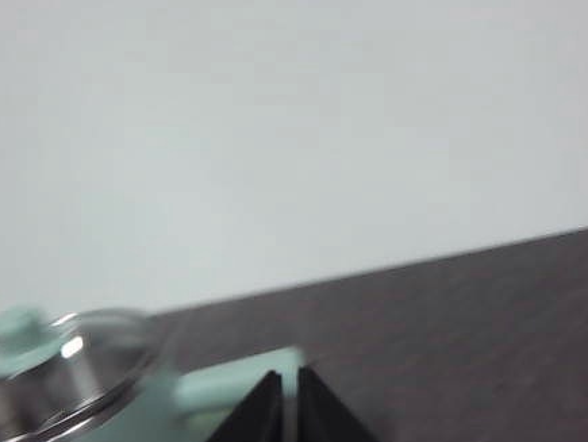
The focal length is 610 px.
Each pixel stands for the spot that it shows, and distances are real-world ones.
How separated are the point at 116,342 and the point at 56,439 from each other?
4.48 inches

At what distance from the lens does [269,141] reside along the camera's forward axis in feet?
2.44

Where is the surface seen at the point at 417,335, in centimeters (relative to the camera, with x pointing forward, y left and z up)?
(59.7, -12.1, -11.3)

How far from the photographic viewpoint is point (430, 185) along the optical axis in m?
0.75

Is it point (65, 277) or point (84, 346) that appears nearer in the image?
point (84, 346)

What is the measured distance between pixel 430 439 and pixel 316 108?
41.4cm

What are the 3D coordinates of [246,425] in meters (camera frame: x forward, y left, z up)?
(0.095, 0.007, -0.032)

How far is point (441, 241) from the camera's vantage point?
76.5 cm

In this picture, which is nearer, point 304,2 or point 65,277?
point 304,2

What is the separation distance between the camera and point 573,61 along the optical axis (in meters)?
0.69

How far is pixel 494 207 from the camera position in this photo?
0.75m

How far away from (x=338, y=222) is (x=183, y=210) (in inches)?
7.84

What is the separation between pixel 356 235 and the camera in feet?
2.53

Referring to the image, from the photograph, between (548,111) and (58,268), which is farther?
(58,268)

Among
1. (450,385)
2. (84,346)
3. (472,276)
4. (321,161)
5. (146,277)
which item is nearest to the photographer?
(84,346)

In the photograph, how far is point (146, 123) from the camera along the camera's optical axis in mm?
748

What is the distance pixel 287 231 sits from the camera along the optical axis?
779 mm

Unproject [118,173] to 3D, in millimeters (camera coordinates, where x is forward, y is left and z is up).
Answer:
(770, 222, 60)

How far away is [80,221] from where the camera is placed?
2.601 ft

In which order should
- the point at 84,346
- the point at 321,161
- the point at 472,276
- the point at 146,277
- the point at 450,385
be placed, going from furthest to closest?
the point at 146,277, the point at 321,161, the point at 472,276, the point at 450,385, the point at 84,346

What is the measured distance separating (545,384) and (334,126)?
15.03 inches

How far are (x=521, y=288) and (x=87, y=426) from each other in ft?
1.55

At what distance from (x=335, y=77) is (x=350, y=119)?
0.169 feet
